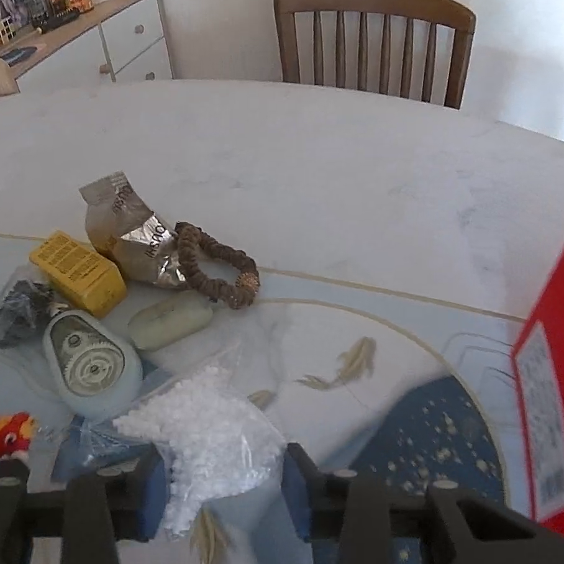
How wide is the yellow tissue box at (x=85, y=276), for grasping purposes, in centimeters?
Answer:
Close to 3.6cm.
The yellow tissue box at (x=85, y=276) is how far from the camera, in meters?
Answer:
That's 0.283m.
